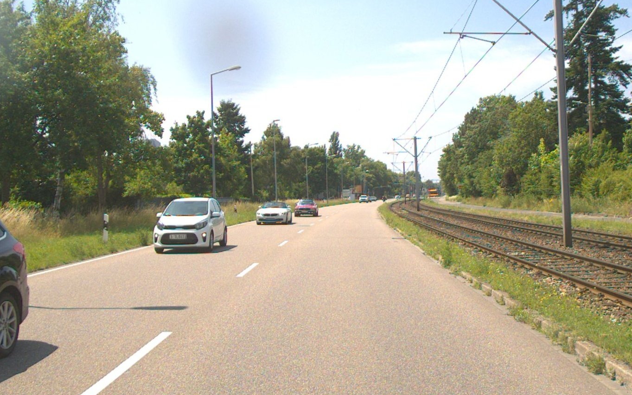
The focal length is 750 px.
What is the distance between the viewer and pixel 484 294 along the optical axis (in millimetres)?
11413

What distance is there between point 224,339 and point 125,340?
1.04 m

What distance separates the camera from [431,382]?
20.0ft

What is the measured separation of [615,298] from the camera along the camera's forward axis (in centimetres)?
1047

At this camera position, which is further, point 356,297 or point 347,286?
point 347,286

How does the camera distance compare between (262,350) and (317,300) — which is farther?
(317,300)

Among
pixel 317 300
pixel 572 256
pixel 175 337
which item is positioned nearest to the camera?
pixel 175 337

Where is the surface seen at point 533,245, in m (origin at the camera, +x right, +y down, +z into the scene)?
(6.20, 1.32, 21.03)

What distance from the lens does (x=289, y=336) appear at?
8.09m

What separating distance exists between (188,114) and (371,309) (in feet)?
227

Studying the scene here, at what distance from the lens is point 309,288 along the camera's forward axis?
12.2 m

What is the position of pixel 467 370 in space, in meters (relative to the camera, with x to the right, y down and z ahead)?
(1.32, 1.44, 6.46)

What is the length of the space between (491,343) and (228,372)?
278cm

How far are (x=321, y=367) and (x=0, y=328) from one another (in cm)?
306

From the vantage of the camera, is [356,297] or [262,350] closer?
[262,350]

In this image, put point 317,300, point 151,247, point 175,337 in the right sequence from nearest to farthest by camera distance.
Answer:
point 175,337 < point 317,300 < point 151,247

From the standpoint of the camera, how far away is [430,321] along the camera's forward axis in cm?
893

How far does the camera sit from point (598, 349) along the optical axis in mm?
6821

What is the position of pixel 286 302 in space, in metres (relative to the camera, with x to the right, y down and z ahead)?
(-0.41, 1.41, 10.58)

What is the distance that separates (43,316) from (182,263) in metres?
8.90

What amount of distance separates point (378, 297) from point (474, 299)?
1.42 meters

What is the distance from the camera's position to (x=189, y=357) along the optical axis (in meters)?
7.14

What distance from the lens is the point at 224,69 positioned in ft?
141
